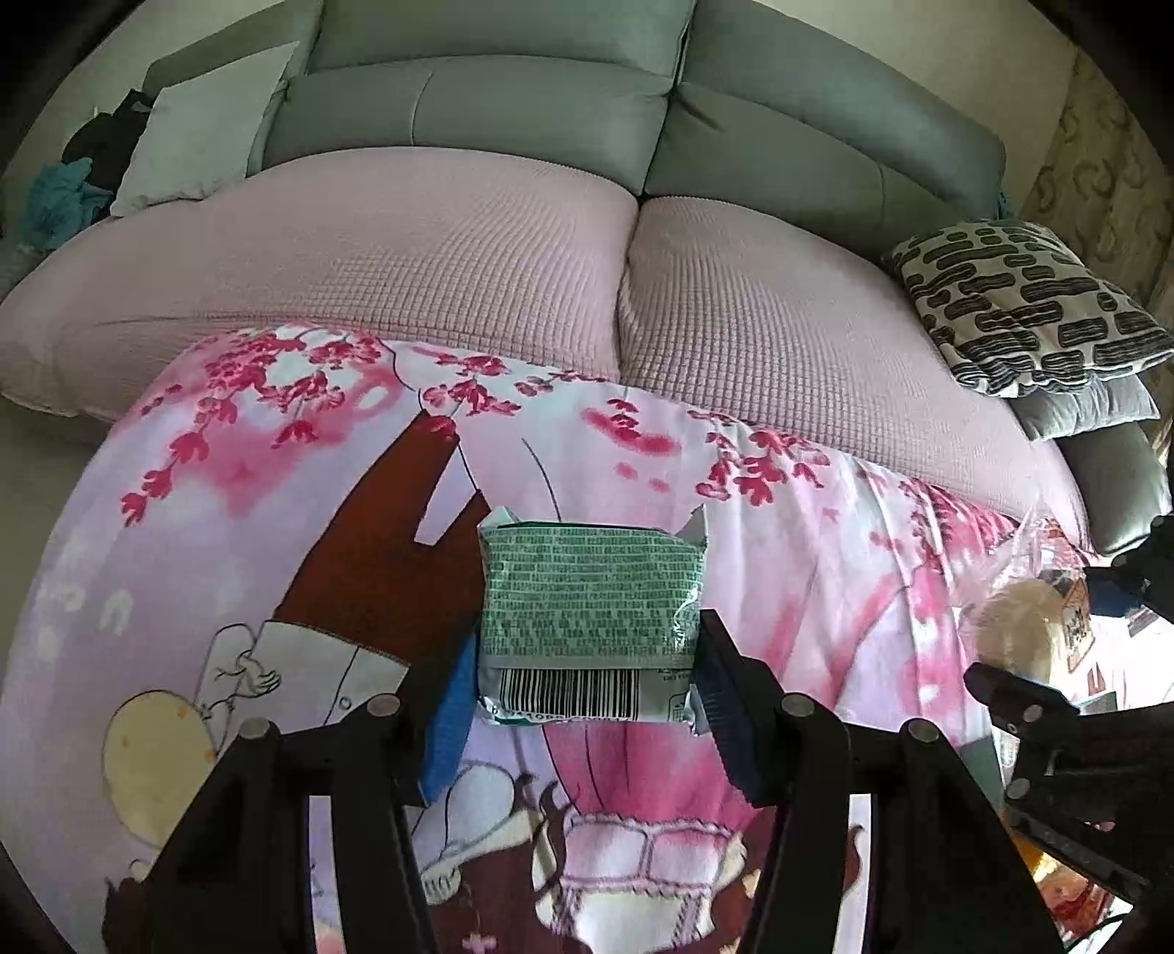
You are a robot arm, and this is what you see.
Does the cloth at x=299, y=485 lie farther from the camera than the green packet, or closer to it?
1) farther
2) closer
Answer:
1
Relative to the camera, is the green packet closer or farther than the mauve cover at x=748, y=316?
1) farther
2) closer
Answer:
2
To get to the green packet in this view, which way must the cloth at x=299, y=485 slide, left or right?
1) right
2) left
Answer:
1
